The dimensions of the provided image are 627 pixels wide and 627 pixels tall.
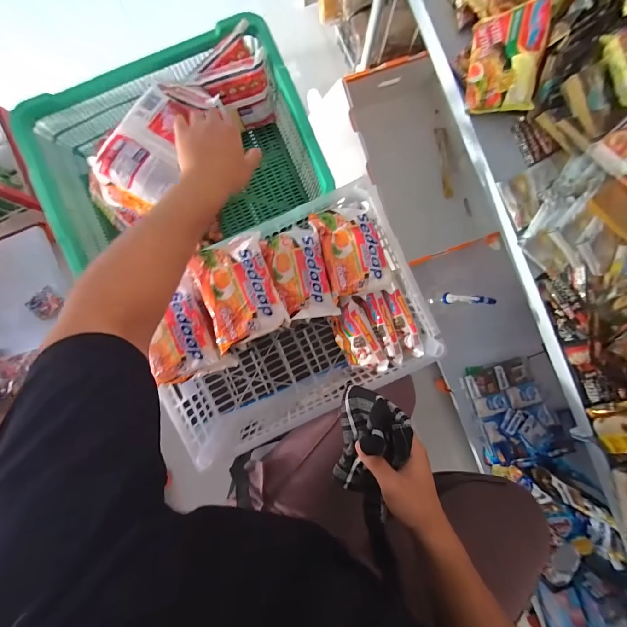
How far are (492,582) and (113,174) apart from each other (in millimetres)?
809

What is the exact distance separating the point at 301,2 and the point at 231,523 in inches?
57.63

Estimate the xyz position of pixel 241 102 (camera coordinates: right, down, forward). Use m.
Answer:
(-0.125, -0.367, 0.494)

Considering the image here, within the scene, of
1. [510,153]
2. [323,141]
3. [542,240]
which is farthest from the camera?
[323,141]

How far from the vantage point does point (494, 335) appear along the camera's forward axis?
1034 millimetres

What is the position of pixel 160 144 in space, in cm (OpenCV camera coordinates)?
(-23.1, -25.5, 43.0)

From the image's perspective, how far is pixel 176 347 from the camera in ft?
1.328

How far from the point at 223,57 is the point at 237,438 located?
0.652 m

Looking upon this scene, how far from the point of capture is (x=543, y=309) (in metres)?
0.483

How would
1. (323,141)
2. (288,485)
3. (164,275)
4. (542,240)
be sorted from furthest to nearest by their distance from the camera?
(323,141), (542,240), (288,485), (164,275)

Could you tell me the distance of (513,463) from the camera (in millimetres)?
846

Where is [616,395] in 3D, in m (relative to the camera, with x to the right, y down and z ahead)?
(0.504, 0.136, 0.472)

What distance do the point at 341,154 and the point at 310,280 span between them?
1.617 feet

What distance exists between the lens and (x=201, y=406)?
52.7cm

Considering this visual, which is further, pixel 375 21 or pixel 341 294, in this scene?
pixel 375 21

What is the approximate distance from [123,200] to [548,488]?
1218mm

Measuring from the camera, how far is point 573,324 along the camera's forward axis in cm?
46.6

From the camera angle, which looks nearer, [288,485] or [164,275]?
[164,275]

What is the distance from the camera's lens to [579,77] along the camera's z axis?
14.95 inches

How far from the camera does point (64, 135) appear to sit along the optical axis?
0.517 metres

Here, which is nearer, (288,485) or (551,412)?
(288,485)

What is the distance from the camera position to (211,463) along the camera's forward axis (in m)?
0.441

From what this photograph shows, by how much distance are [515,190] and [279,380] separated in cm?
53.5
